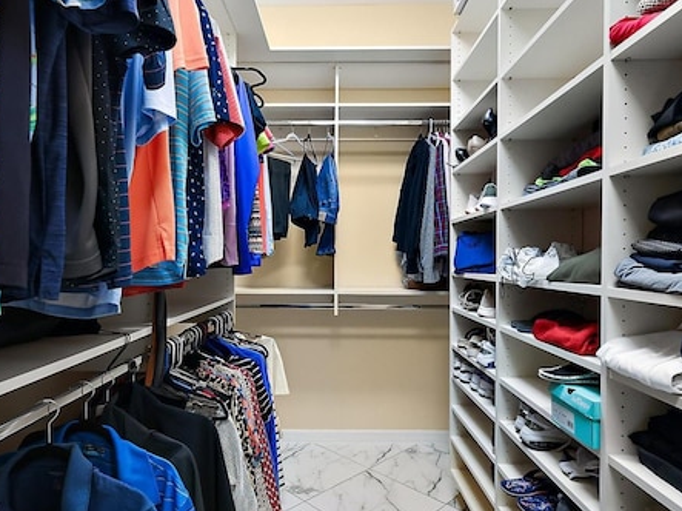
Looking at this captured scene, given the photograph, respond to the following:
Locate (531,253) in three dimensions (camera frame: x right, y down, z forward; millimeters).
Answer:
(641, -6, 1600)

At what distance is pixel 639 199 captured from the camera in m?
1.10

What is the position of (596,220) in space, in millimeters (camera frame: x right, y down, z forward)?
(955, -128, 1789)

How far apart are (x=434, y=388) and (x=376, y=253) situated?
38.4 inches

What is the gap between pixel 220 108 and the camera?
1165mm

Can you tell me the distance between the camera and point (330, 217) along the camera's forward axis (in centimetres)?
275

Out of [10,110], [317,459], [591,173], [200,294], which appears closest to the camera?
[10,110]

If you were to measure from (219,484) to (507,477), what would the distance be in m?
1.09

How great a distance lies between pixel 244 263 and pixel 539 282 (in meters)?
0.94

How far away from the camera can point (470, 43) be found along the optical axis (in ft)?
8.37

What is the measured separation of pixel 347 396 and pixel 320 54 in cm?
213

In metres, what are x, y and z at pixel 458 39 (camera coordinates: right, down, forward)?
(0.62, -1.16, 2.55)

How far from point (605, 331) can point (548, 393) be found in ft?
1.81

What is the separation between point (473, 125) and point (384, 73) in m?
0.73

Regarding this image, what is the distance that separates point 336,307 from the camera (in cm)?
285

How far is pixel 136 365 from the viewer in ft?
4.25

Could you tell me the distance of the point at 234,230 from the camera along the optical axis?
4.75 feet

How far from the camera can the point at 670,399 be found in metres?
0.91

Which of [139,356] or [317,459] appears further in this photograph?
[317,459]

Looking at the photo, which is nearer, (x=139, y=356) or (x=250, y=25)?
(x=139, y=356)

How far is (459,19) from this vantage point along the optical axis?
2.40 meters

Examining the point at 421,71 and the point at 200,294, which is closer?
the point at 200,294

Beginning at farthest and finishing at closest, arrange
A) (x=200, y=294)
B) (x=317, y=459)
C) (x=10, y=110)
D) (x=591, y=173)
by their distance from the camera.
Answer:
(x=317, y=459) → (x=200, y=294) → (x=591, y=173) → (x=10, y=110)
